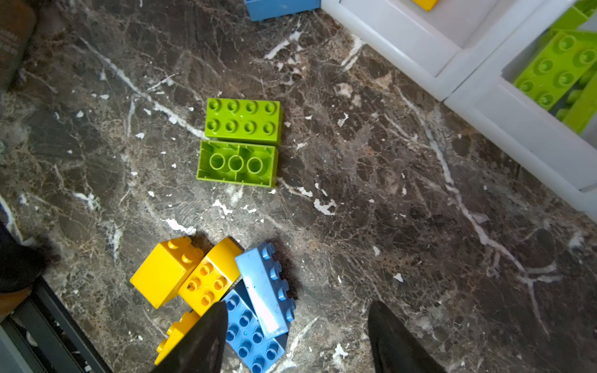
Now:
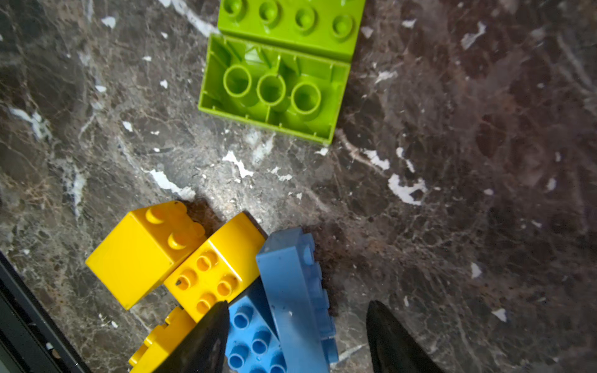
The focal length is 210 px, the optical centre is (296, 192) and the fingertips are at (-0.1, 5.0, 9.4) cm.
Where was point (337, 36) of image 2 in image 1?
[267, 133]
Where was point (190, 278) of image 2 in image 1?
[196, 282]
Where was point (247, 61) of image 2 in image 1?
[222, 149]
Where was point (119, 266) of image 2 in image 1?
[151, 279]
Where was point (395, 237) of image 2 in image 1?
[324, 237]
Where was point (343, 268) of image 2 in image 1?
[296, 264]
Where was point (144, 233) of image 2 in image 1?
[167, 254]
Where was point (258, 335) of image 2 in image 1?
[242, 314]
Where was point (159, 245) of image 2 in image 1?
[176, 260]
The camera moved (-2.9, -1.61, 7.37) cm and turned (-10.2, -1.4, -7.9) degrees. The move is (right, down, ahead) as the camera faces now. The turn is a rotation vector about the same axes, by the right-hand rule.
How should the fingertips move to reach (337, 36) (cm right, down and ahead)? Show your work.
Same point in image 1: (267, 133)
Lens distortion: small
Corrected for the turn = (267, 133) rotated by (10.2, 1.4, 7.9) degrees = (282, 87)
Parallax in x = 282 - 337 = -55 px
Pixels from centre = 282 - 296 = -14 px
Depth = (focal length * move right - pixels from centre * move ahead) / parallax = (210 * (-2.9) - (-14) * 7.37) / (-55) = (-609 - (-103.18)) / (-55) = -505.82 / (-55) = 9.2 cm
Right of the camera: about 1.8 cm
Down from the camera: about -6.4 cm
From the fingertips = (right, down, depth) - fingertips = (1.8, -6.4, 9.2) - (-0.1, 5.0, 9.4) = (1.9, -11.4, -0.2) cm
Between the fingers? no
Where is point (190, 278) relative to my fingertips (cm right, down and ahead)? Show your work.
Same point in image 1: (196, 282)
Lens distortion: small, but non-square pixels can throw off triangulation
Depth: about 11.1 cm
Right of the camera: about -5.6 cm
Down from the camera: about 4.3 cm
From the fingertips = (right, down, depth) - fingertips = (-5.6, 4.3, 11.1) - (-0.1, 5.0, 9.4) = (-5.5, -0.7, 1.7) cm
Between the fingers? no
